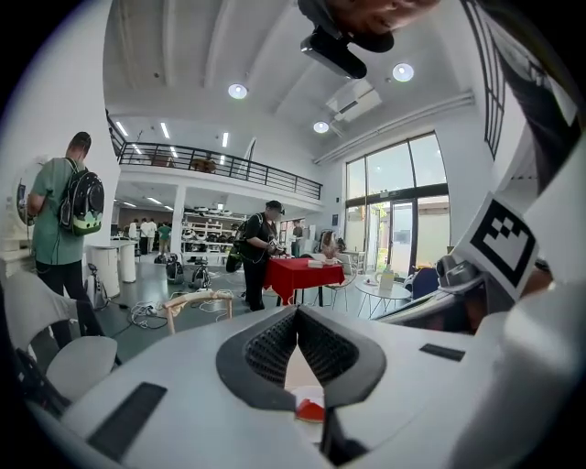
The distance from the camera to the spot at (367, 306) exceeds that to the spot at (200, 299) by 1.46 m.
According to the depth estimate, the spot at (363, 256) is 4.47 m from the camera.
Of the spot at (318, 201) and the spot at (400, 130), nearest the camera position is the spot at (400, 130).
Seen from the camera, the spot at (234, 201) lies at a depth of 4.82 m.
